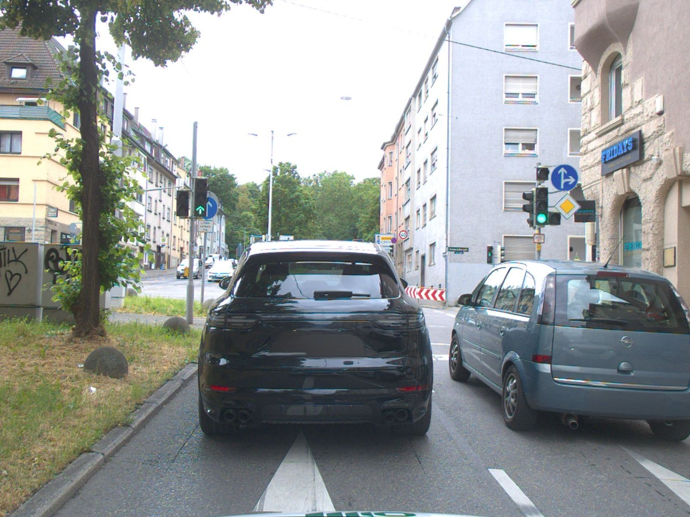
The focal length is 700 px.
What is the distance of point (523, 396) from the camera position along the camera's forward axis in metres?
6.55

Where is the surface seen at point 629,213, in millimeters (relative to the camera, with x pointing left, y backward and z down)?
(-6639, -16448, -1005)

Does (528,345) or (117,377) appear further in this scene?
(117,377)

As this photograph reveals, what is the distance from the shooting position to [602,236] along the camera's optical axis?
17004mm

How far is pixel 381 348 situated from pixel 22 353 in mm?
5495

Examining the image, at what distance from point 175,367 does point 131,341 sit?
1663 millimetres

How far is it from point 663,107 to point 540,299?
9.47 m

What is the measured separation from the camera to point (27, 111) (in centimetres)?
4593

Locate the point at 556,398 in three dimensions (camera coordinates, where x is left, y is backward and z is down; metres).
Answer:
(-1.85, -6.17, 1.17)

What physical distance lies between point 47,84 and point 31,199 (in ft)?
132

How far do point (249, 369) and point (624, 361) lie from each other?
3304 millimetres

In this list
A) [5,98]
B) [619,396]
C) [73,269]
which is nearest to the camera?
[619,396]

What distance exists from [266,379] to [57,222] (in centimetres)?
4652

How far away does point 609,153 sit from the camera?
16358 millimetres

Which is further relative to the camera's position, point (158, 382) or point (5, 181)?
point (5, 181)

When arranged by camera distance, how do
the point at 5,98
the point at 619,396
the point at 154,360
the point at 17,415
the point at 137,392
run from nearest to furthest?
the point at 17,415 < the point at 619,396 < the point at 137,392 < the point at 154,360 < the point at 5,98

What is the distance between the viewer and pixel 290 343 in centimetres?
484

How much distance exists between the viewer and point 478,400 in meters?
7.82

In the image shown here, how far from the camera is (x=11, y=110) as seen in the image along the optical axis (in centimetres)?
4588

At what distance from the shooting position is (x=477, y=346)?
27.2 feet

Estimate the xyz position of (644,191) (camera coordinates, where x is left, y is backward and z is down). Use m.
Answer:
(-6.33, -14.91, -1.35)

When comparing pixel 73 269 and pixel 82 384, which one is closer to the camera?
pixel 82 384

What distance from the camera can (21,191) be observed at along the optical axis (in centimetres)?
4550
